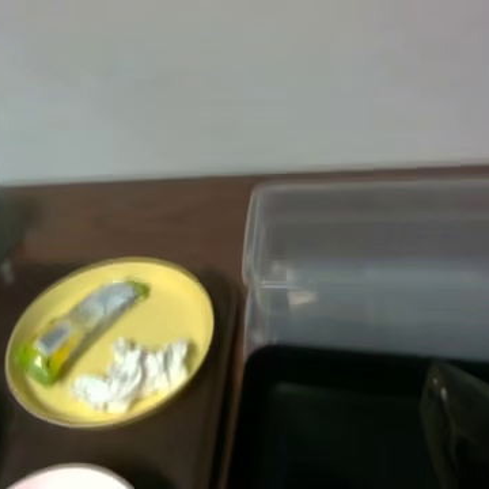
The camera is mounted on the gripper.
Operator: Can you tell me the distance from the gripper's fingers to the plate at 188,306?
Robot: 32.8 cm.
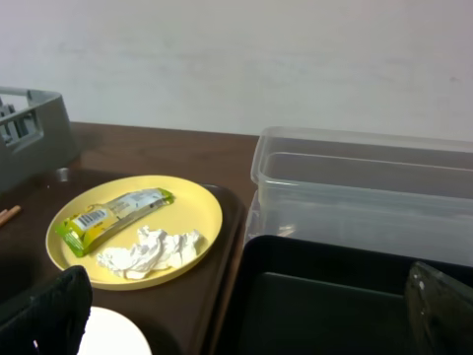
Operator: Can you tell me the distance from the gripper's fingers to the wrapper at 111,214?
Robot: 29.2 cm.
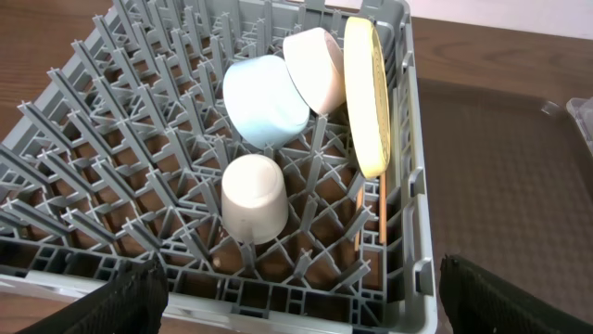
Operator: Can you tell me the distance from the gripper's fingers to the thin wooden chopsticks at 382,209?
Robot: 29.8 cm.
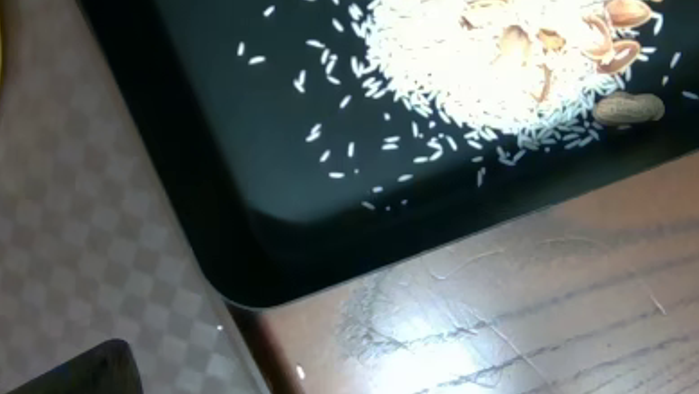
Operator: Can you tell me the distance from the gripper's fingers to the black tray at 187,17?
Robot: 21.7 cm.
